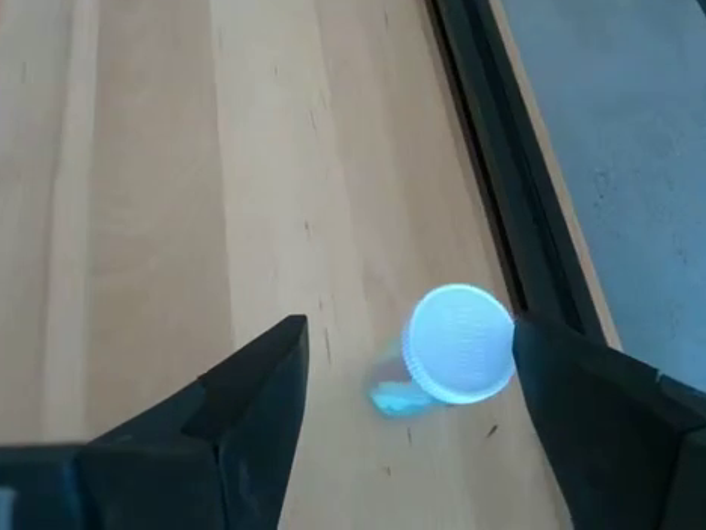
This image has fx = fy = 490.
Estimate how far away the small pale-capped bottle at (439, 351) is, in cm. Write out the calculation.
Actual size: about 2.4 cm
Edge pixels: (427, 295), (450, 403)
Apparent size = sqrt((450 - 427)^2 + (403 - 295)^2) = 110 px
Depth = focal length * actual size / apparent size = 490 * 2.4 / 110 = 10.7 cm
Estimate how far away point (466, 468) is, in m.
0.156
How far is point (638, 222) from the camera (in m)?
1.176
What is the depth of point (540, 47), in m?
1.360
